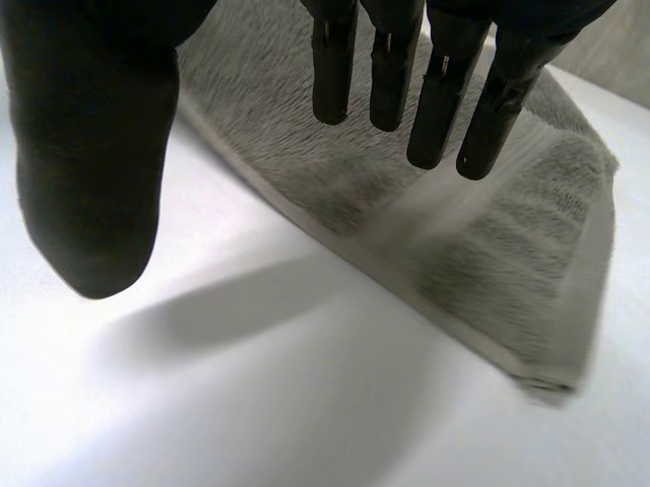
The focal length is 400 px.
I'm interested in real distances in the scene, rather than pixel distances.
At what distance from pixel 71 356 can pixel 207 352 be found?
5.4 centimetres

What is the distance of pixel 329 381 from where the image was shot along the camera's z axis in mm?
169

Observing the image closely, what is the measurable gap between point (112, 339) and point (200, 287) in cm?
4.2

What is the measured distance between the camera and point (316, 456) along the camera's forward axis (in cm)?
15.1

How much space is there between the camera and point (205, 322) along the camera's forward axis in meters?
0.177

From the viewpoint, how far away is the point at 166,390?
6.21 inches

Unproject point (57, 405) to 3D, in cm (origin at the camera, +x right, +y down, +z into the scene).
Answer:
(-9.9, 6.2, 14.9)

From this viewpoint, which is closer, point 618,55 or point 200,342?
point 200,342

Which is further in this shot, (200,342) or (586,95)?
(586,95)

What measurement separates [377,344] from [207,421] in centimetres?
7.9

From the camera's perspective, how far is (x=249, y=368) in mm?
168

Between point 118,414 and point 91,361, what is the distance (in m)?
0.025

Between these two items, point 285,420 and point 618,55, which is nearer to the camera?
point 285,420

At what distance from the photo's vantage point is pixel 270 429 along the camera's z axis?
0.154 meters

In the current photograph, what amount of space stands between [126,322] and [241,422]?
0.217 feet

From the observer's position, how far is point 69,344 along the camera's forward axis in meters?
0.163

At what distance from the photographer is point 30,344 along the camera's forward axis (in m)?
0.161

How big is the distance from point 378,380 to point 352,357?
1.5 cm

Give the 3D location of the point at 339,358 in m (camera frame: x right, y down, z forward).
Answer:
(0.008, 0.052, 0.176)

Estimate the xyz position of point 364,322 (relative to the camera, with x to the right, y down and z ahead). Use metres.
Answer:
(0.020, 0.039, 0.189)

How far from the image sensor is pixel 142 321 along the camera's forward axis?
0.569 ft
